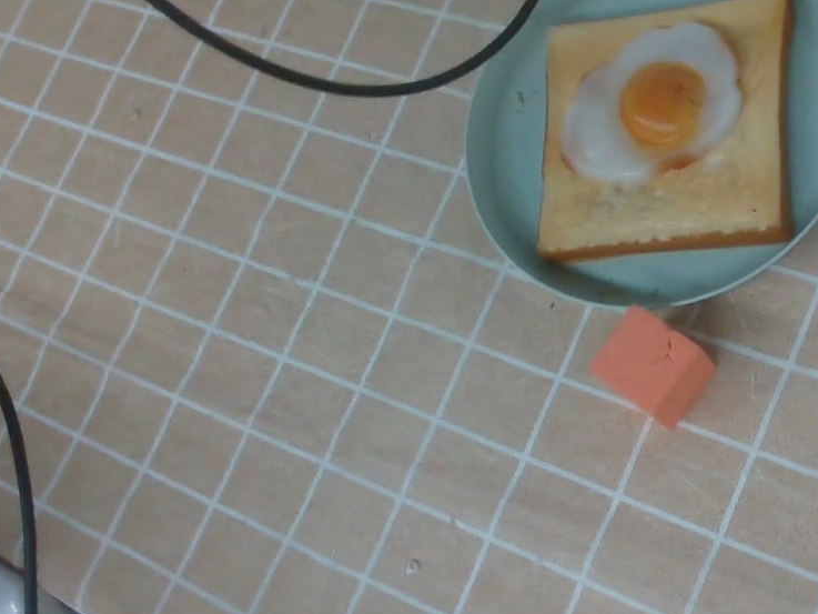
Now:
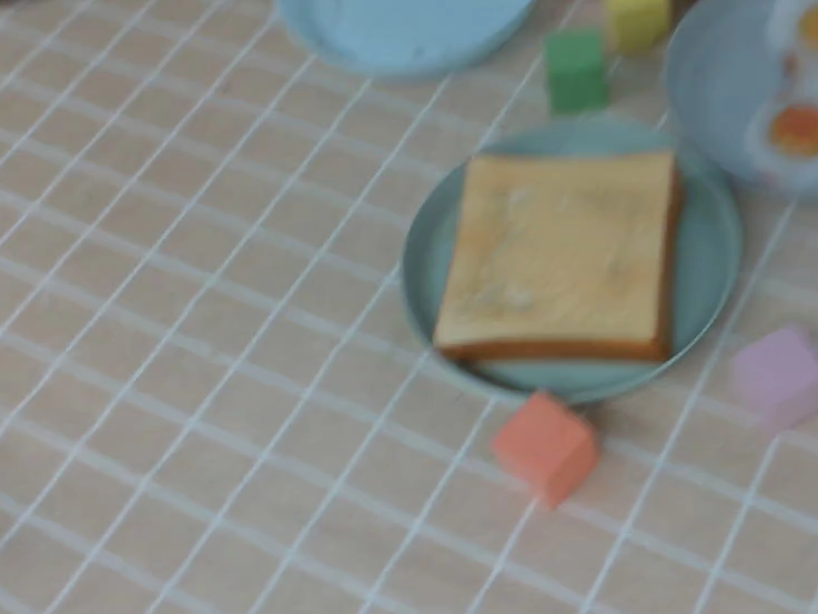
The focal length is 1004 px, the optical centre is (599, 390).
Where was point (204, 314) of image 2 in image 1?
[278, 233]
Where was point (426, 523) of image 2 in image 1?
[535, 454]
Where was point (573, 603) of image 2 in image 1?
[702, 537]
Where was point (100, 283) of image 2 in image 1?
[170, 207]
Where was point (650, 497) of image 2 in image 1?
[781, 409]
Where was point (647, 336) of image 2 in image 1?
[764, 222]
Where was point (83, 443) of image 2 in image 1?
[183, 389]
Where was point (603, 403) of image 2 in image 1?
[716, 299]
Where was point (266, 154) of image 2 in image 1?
[314, 28]
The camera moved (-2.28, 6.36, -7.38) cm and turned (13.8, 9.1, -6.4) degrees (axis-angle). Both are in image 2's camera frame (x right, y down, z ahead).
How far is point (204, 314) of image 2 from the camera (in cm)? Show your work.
Match in image 1: (278, 233)
Lens distortion: small
With the camera's turn undone = (278, 233) rotated by (-13.8, -9.1, 6.4) degrees = (104, 428)
Parallax in y = 428 - 314 = 114 px
Pixels from centre = 428 - 390 = 38 px
Depth = (focal length × move down - pixels from centre × move ahead) / parallax = (1004 × 6.36 - 38 × (-7.38)) / 114 = (6385.44 - (-280.44)) / 114 = 6665.88 / 114 = 58.5 cm
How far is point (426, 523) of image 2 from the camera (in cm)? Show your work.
Match in image 1: (535, 454)
Lens distortion: small
With the camera's turn undone = (535, 454) rotated by (-13.8, -9.1, 6.4) degrees = (343, 693)
Parallax in y = 693 - 523 = 170 px
Pixels from centre = 693 - 390 = 303 px
Depth = (focal length × move down - pixels from centre × move ahead) / parallax = (1004 × 6.36 - 303 × (-7.38)) / 170 = (6385.44 - (-2236.14)) / 170 = 8621.58 / 170 = 50.7 cm
